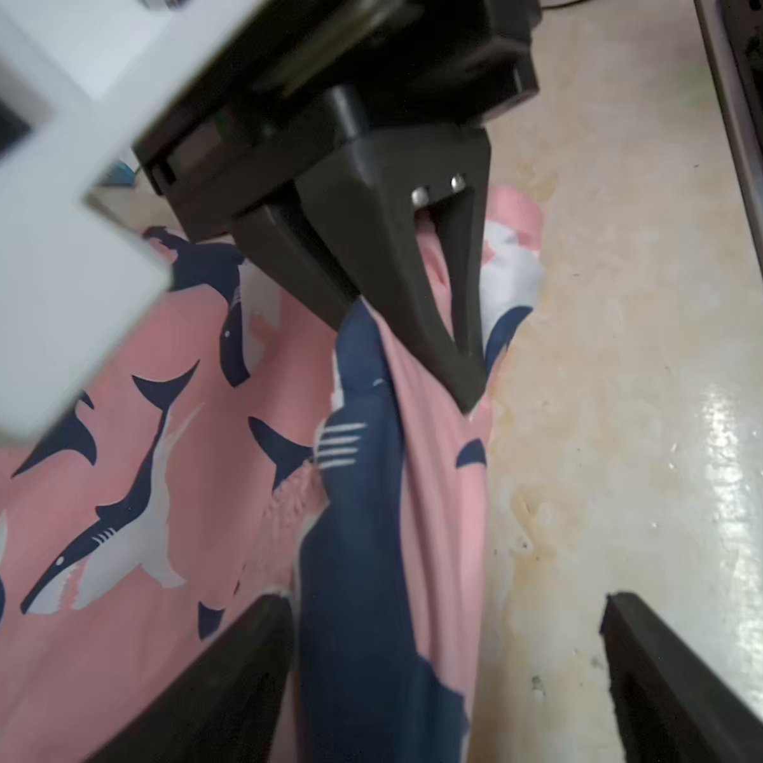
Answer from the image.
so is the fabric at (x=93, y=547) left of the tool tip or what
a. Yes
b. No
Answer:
a.
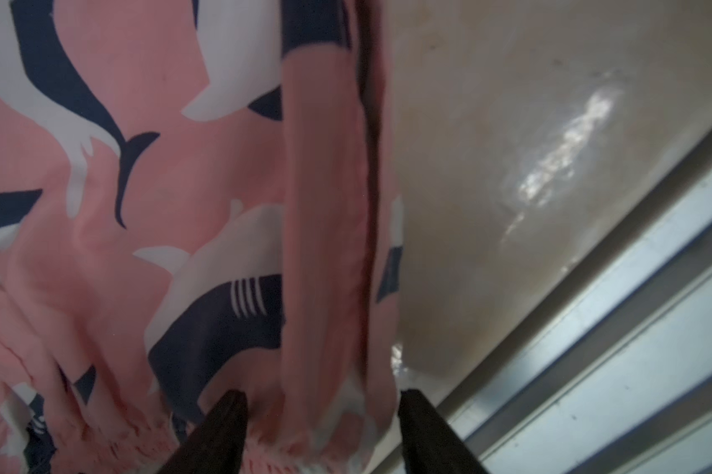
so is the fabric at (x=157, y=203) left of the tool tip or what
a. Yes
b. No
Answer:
a.
